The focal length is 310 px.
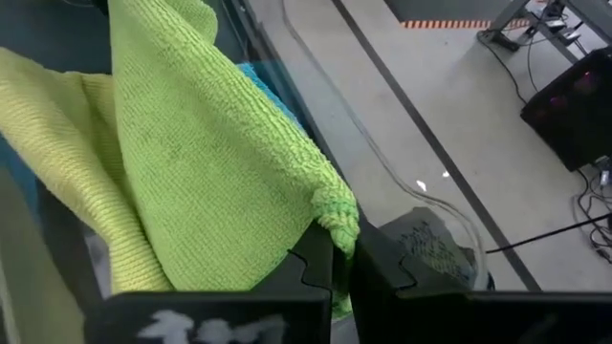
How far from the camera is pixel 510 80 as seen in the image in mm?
1637

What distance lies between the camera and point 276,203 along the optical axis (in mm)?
129

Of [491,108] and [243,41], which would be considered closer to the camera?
[243,41]

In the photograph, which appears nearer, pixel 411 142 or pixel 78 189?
pixel 78 189

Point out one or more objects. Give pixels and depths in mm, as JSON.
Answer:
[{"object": "green towel", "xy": [334, 219], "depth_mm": 95}]

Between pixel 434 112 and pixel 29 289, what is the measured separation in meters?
1.425

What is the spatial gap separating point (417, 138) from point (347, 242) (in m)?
1.227

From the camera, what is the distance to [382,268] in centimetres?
6.7

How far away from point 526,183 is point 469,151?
331mm

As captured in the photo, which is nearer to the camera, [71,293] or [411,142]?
[71,293]

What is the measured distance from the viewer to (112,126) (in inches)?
7.15

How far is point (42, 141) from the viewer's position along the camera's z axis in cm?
13.9

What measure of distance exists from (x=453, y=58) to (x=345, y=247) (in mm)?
1700

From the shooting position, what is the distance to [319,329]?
3.7 centimetres

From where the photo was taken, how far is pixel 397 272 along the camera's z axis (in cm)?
6.5

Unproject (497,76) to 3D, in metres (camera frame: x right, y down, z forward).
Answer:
(0.990, -0.502, 1.608)

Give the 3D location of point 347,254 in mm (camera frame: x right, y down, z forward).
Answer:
(11, 23, 89)

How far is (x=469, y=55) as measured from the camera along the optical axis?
5.166 ft
